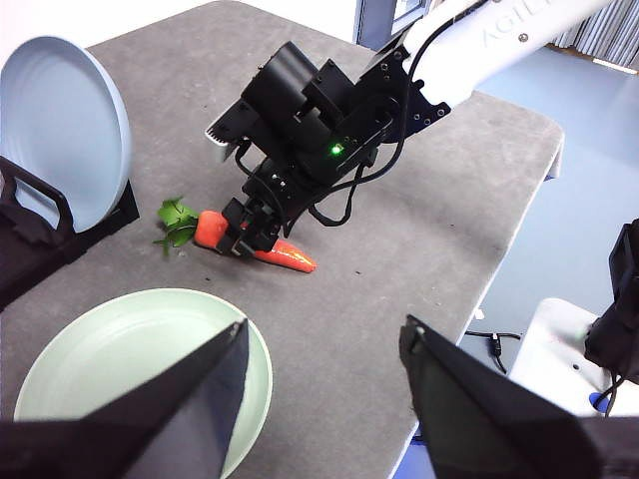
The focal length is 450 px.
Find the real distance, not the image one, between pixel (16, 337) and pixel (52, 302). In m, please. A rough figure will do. 0.04 meters
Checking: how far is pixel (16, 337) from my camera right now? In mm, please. 428 millimeters
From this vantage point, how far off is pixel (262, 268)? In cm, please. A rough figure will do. 50 centimeters
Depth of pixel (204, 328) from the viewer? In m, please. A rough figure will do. 0.44 meters
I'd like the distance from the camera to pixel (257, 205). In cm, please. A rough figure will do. 43 centimeters
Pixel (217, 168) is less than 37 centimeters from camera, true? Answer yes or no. no
